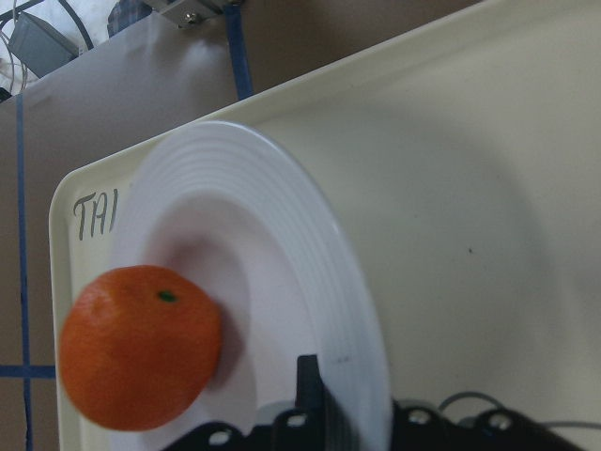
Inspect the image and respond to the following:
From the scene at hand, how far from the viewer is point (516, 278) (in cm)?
17.3

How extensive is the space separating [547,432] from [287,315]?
0.310 ft

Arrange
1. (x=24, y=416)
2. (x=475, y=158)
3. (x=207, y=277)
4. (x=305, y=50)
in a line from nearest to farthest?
(x=475, y=158)
(x=207, y=277)
(x=305, y=50)
(x=24, y=416)

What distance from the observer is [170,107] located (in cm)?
28.0

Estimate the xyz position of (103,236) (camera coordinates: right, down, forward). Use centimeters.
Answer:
(-13.9, 0.8, 30.5)

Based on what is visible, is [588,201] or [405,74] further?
[405,74]

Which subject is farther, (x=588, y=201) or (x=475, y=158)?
(x=475, y=158)

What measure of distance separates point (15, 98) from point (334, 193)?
1.078 feet

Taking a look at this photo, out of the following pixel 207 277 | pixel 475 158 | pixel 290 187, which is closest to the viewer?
pixel 290 187

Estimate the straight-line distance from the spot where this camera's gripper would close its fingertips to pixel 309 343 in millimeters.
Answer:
17

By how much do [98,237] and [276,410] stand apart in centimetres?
19.3

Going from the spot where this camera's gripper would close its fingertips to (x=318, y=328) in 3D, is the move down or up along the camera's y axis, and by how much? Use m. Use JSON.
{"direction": "up", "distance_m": 0.027}

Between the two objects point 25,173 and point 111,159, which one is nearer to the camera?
point 111,159

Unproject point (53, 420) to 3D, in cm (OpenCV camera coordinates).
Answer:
(-18.7, 14.6, 32.5)

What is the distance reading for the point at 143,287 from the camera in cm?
19.2

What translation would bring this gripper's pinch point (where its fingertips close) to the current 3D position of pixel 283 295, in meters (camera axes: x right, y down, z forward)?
(-0.020, -0.030, 0.015)

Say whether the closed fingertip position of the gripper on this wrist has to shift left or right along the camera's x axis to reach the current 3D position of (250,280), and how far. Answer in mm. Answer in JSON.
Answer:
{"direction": "left", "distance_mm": 35}

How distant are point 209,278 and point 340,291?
0.328 feet

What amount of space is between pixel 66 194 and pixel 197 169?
197 millimetres

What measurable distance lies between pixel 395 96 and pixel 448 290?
9.1 cm

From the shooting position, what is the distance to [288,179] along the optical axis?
5.38 inches

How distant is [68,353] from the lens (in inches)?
7.01

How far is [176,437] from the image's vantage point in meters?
0.216

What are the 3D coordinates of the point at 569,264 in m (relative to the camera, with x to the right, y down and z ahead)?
(0.101, 0.015, 0.164)

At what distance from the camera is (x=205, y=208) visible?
0.186 meters

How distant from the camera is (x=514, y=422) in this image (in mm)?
108

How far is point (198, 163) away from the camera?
17.8cm
